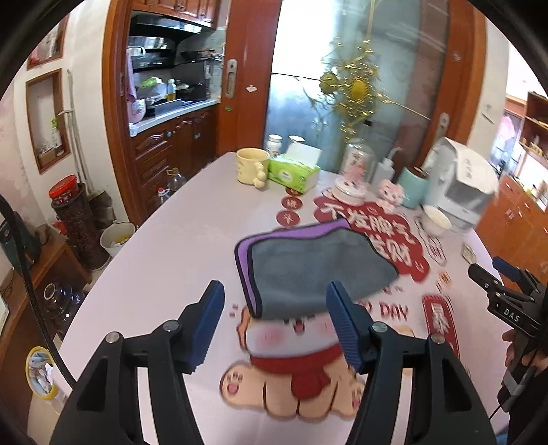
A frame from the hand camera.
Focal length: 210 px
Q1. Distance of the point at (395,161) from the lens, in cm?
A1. 65.7 centimetres

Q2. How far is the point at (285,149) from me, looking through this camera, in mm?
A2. 730 millimetres

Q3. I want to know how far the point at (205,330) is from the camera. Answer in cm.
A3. 8.2 centimetres

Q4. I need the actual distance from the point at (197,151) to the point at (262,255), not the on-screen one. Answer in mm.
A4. 1786 millimetres

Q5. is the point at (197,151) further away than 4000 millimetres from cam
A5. no

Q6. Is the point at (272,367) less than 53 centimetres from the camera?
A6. yes

